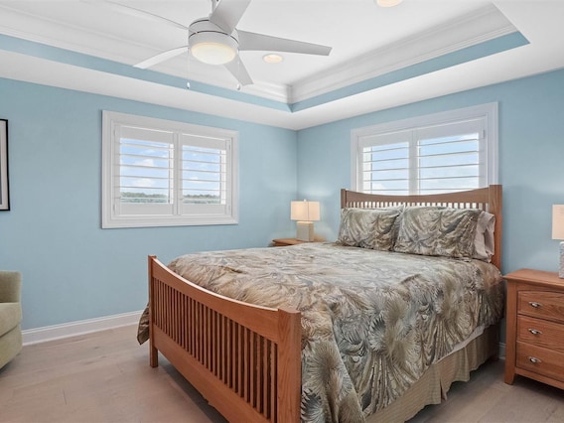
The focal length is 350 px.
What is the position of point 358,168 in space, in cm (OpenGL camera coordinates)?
(94, 53, -423)

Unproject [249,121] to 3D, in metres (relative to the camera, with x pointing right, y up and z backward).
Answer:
(-0.43, 1.19, -4.57)

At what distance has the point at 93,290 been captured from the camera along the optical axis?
343 cm

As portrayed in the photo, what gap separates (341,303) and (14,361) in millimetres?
2738

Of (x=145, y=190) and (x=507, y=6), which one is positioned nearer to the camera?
(x=507, y=6)

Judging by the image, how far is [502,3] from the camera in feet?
6.18

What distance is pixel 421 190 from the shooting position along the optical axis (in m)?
3.62

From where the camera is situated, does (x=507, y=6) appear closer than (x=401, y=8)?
Yes

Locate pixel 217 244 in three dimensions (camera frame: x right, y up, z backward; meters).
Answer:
(-0.80, -0.41, -4.30)

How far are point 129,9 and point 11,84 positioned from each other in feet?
6.67

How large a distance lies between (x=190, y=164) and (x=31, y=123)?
1.54 metres

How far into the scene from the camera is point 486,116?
3135 millimetres

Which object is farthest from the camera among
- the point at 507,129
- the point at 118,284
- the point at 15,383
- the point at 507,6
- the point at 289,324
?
the point at 118,284

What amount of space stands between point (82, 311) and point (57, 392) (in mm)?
1196

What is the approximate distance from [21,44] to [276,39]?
1.95m

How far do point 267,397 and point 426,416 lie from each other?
1165mm

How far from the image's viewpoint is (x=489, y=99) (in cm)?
311

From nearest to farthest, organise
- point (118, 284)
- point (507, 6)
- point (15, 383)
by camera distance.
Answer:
point (507, 6) → point (15, 383) → point (118, 284)

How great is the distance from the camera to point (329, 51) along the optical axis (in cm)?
216

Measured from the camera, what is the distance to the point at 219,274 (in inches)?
83.5

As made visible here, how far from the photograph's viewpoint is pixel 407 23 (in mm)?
2668

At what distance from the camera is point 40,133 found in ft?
10.2

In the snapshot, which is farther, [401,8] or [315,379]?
[401,8]
